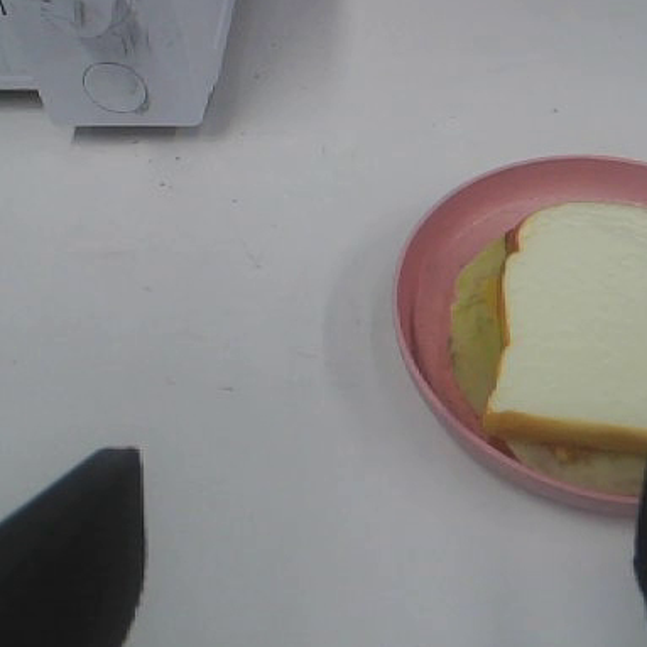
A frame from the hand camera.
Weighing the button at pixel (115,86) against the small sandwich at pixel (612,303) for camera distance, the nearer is the small sandwich.
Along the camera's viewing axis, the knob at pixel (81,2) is 43 cm out.
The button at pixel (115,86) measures 4 cm across.
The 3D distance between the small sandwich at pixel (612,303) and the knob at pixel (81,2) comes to 30 cm.
